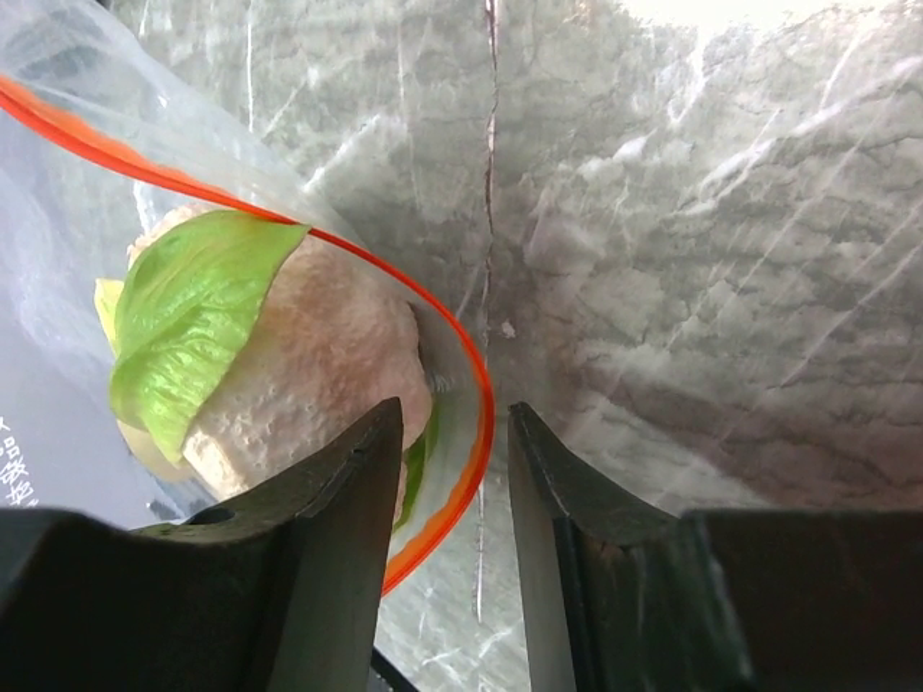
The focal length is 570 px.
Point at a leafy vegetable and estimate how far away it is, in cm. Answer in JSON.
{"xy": [193, 294], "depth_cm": 11.7}
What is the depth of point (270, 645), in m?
0.06
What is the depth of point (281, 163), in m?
0.23
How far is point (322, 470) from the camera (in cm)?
9.6
